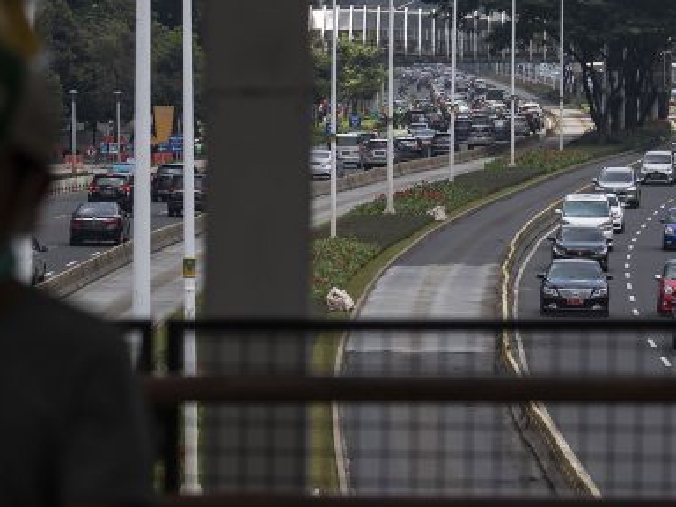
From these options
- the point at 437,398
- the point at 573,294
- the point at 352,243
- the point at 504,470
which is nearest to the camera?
the point at 437,398

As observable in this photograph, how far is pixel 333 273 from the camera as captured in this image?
188ft

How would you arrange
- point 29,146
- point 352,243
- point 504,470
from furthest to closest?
point 352,243, point 504,470, point 29,146

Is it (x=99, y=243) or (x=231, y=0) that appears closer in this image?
(x=231, y=0)

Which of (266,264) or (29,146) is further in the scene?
(266,264)

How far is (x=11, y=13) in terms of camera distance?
12.7ft

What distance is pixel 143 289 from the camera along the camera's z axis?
35.0 metres

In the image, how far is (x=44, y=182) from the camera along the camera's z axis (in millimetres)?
3940

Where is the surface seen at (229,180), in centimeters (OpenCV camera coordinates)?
(-32, -22, 792)

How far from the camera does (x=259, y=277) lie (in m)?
7.84

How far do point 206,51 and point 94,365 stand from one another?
4103 millimetres

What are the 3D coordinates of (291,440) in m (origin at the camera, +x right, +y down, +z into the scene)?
(-0.13, 0.52, 7.40)

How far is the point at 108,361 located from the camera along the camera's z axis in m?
3.82

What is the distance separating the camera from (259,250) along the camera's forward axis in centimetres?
791

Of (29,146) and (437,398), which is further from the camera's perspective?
(437,398)

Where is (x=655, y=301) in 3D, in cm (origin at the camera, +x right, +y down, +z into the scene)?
(657, 100, 5492)

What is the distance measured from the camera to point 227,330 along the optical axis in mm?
7169

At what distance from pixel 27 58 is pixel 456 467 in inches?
558

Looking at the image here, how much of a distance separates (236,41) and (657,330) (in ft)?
4.92

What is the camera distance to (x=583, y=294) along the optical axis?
1965 inches

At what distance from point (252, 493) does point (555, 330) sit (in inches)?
44.8

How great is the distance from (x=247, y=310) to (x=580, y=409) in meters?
1.15

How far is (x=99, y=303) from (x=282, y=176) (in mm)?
43373
